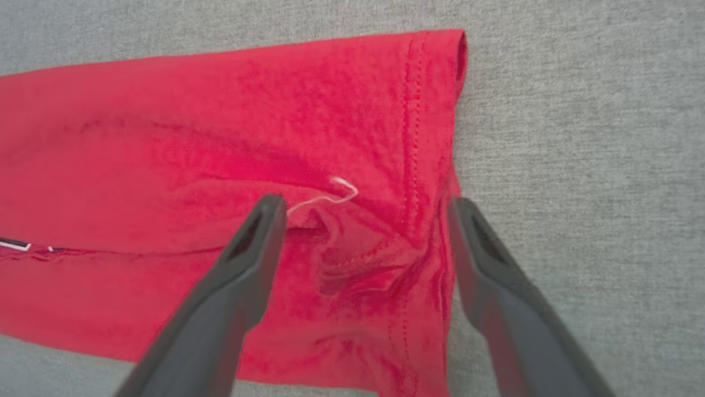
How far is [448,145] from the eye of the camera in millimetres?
139

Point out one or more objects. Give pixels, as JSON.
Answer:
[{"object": "tiny loose white thread", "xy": [344, 183]}]

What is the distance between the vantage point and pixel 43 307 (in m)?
0.221

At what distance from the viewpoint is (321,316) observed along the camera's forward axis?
16.0 cm

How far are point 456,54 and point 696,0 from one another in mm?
80

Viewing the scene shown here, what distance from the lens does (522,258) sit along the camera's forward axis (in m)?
0.142

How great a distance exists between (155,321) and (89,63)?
0.141 m

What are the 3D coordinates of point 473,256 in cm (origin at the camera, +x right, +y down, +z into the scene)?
(2.5, 1.2, 8.6)

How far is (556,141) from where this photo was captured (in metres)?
0.138

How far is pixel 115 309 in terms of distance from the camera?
7.99 inches

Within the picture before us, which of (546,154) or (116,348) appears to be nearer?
(546,154)

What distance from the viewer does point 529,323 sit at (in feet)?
0.237

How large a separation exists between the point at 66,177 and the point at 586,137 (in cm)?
24.3

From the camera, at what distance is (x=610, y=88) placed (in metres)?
0.133

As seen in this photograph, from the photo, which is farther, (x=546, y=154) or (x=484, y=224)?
(x=546, y=154)

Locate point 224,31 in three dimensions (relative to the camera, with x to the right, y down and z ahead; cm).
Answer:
(-6.1, -8.0, 18.8)

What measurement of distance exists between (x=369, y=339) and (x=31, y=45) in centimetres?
27.1

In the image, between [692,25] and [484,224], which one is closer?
[484,224]
